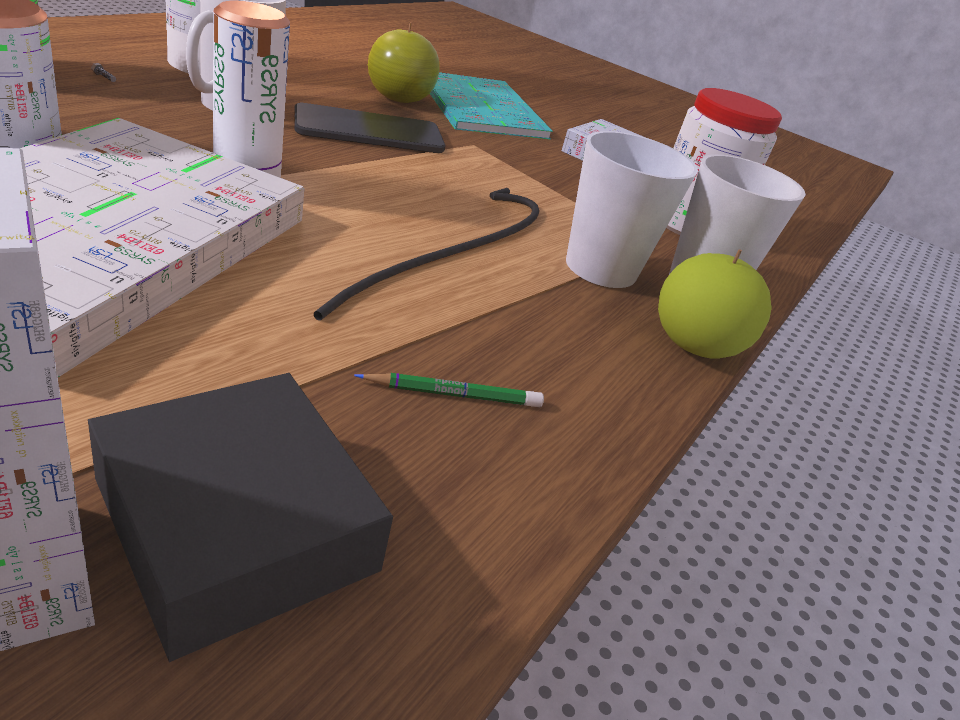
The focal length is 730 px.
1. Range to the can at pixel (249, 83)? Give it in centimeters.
53.4 cm
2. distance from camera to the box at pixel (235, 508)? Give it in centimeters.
29.4 cm
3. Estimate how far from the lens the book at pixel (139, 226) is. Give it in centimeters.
46.2 cm
